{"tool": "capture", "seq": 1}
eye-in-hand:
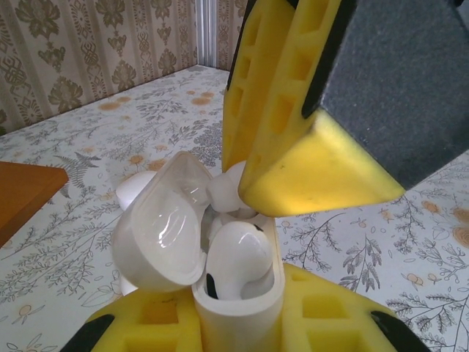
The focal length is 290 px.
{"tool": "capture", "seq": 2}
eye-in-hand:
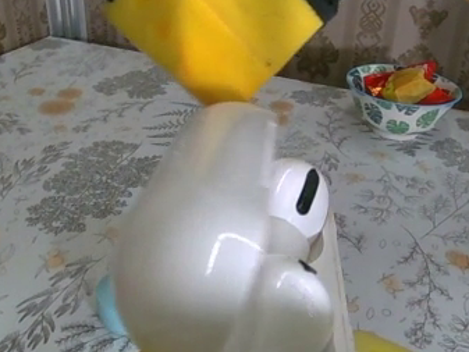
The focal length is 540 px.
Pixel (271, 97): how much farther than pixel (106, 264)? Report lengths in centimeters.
26.9 centimetres.
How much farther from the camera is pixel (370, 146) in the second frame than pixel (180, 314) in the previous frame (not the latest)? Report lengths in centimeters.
50.0 centimetres.
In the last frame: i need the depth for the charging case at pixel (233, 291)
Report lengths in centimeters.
5.9 centimetres.
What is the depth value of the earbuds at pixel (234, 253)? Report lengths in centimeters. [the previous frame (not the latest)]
6.1 centimetres.
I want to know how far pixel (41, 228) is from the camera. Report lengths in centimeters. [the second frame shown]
42.2 centimetres.
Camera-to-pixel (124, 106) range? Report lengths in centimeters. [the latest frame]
62.1 centimetres.
